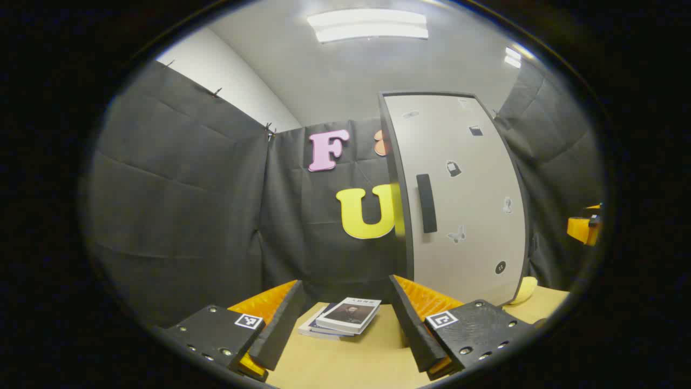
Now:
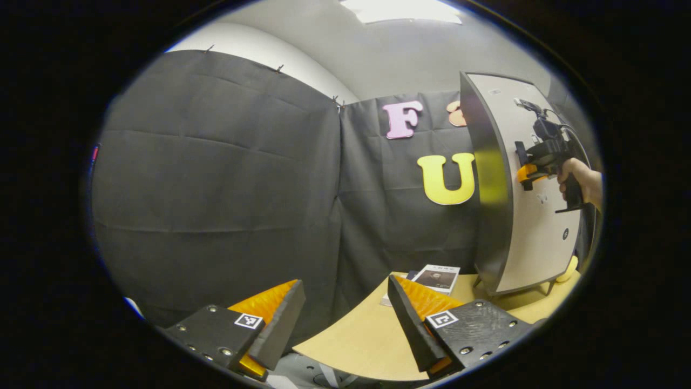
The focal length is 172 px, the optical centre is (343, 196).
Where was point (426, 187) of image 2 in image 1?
[344, 222]
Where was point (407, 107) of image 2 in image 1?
[333, 137]
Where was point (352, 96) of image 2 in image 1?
[292, 122]
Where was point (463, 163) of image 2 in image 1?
[383, 196]
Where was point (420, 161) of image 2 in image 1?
[339, 194]
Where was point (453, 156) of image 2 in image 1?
[374, 189]
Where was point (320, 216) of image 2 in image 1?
[238, 249]
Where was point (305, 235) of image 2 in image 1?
[223, 267]
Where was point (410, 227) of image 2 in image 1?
[329, 261]
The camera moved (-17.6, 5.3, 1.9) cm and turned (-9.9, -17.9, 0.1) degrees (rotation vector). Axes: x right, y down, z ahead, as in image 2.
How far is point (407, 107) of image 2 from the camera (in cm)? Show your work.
Same point in image 1: (333, 137)
Lens distortion: too large to triangulate
Depth by eye ≈ 105.4 cm
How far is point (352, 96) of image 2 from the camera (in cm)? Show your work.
Same point in image 1: (292, 122)
Lens distortion: too large to triangulate
Depth by eye ≈ 245.6 cm
